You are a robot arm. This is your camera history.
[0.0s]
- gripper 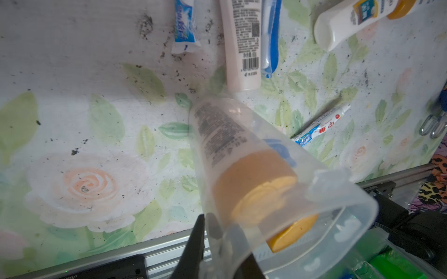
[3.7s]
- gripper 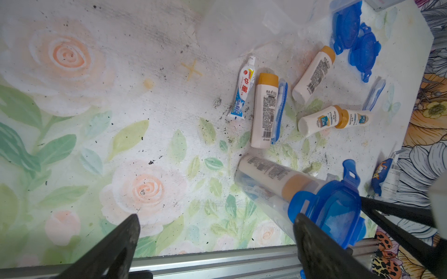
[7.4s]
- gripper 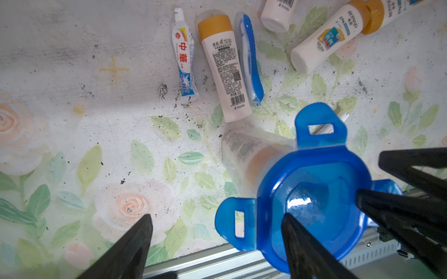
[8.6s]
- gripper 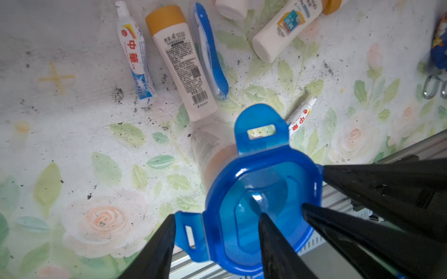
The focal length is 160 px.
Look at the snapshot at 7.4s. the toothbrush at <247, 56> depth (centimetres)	21
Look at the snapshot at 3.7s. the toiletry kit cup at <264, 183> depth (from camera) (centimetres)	21
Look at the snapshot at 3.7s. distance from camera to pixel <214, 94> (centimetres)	24
